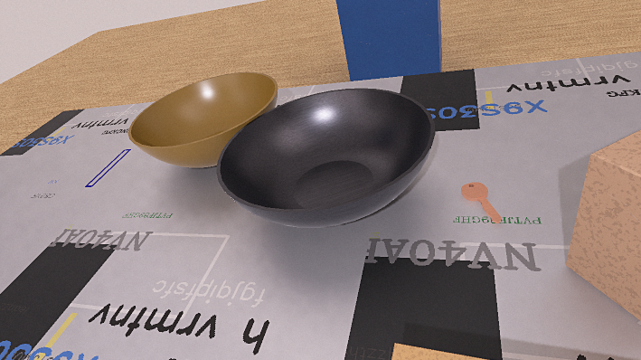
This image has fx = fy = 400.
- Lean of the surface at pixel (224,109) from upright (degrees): 44°
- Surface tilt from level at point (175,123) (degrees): 53°
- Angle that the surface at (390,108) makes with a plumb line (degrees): 27°
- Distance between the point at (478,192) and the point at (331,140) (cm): 14.9 cm
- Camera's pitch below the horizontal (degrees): 36°
